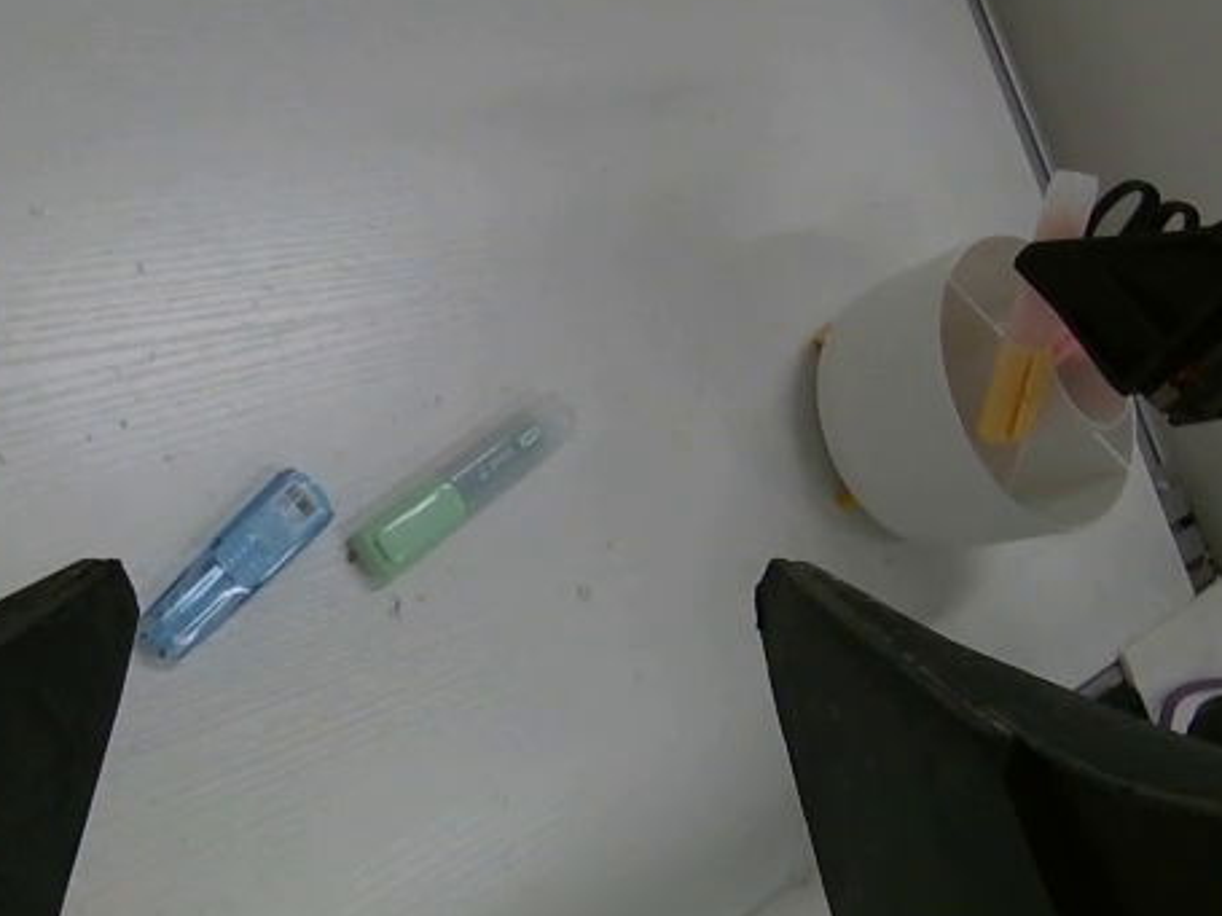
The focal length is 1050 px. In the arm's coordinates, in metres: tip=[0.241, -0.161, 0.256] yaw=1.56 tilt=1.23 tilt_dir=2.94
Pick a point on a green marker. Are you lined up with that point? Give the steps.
Green marker: at (487, 466)
Spot straight below the gripper: (129, 701)
Gap right in the picture ≈ 0.135 m
Gap up in the picture ≈ 0.100 m
Picture right, in the arm's axes = (cos(yaw), sin(yaw)) = (cos(1.56), sin(1.56)) = (0.011, 1.000)
Picture up, in the arm's axes = (-sin(yaw), cos(yaw)) = (-1.000, 0.011)
Move = gap right * picture right + gap up * picture up = 0.135 * (0.011, 1.000) + 0.100 * (-1.000, 0.011) = (-0.099, 0.136) m
Target = tip + move = (0.241, -0.161) + (-0.099, 0.136) = (0.142, -0.025) m
Distance to move = sqrt((-0.099)^2 + 0.136^2) = 0.168 m
Lined up (within 0.02 m)? 0.168 >= 0.02, so no
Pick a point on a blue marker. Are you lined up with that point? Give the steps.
Blue marker: at (291, 511)
Spot straight below the gripper: (129, 701)
Gap right in the picture ≈ 0.049 m
Gap up in the picture ≈ 0.070 m
Picture right, in the arm's axes = (cos(yaw), sin(yaw)) = (cos(1.56), sin(1.56)) = (0.011, 1.000)
Picture up, in the arm's axes = (-sin(yaw), cos(yaw)) = (-1.000, 0.011)
Move = gap right * picture right + gap up * picture up = 0.049 * (0.011, 1.000) + 0.070 * (-1.000, 0.011) = (-0.069, 0.050) m
Target = tip + move = (0.241, -0.161) + (-0.069, 0.050) = (0.172, -0.111) m
Distance to move = sqrt((-0.069)^2 + 0.050^2) = 0.085 m
Lined up (within 0.02 m)? 0.085 >= 0.02, so no
